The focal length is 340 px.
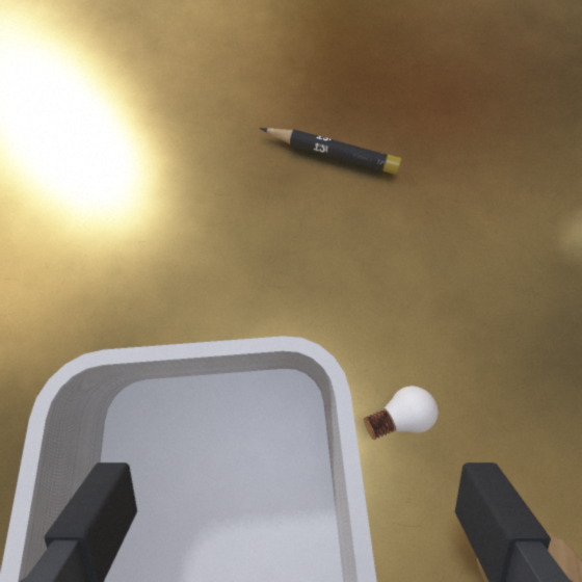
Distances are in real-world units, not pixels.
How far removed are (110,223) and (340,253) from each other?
0.179m

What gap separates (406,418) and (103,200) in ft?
0.894

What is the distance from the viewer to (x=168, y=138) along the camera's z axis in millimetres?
300

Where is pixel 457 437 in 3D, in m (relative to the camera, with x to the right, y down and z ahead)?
(0.104, 0.091, 0.214)

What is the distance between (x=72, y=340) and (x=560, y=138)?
1.407ft

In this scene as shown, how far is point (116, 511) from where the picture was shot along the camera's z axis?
0.098 meters

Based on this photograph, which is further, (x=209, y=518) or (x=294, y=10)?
(x=294, y=10)

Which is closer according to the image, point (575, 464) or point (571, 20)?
point (575, 464)

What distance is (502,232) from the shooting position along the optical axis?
0.269 meters

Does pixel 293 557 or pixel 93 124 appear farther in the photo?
pixel 93 124

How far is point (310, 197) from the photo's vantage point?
27.9cm

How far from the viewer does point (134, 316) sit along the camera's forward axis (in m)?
0.240

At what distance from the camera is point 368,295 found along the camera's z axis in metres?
0.248

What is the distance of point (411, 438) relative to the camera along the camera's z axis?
0.214m

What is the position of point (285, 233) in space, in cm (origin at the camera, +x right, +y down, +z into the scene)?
(-0.4, -4.5, 26.7)

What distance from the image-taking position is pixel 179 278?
252 millimetres

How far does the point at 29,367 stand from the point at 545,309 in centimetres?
35.6
